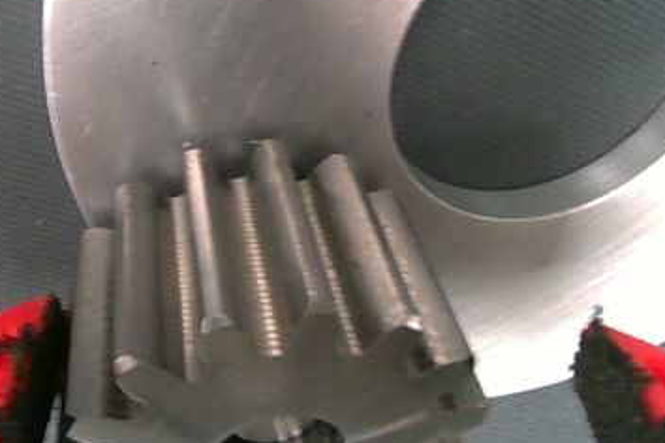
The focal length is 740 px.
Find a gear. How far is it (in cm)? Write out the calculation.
Location: (269, 378)
Endpoints: (71, 340), (472, 365)
Size in the image = √((472 - 71)² + (365 - 340)²) = 402 px
Physical size ≈ 4.4 cm
Distance from the camera = focal length × physical size / size in the image = 740 × 4.4 / 402 = 8.1 cm
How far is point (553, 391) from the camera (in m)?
0.158
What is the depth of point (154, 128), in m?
0.096
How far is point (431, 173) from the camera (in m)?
0.116
